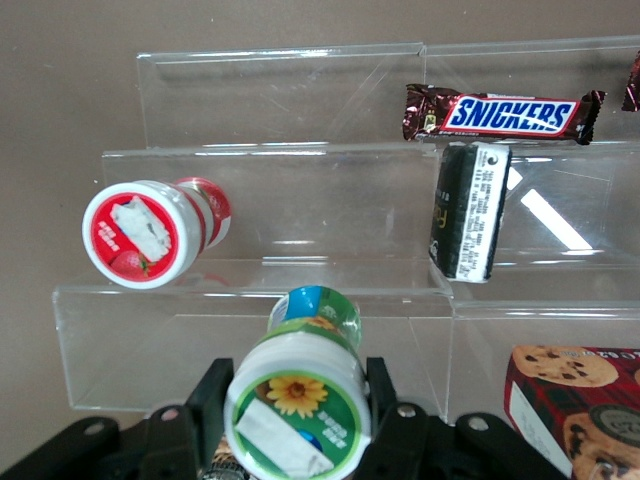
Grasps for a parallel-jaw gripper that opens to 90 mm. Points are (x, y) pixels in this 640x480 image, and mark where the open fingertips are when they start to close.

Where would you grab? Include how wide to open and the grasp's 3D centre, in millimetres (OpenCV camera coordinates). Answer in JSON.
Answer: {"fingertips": [[138, 162], [190, 294]], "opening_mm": 80, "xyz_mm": [-91, -6, 219]}

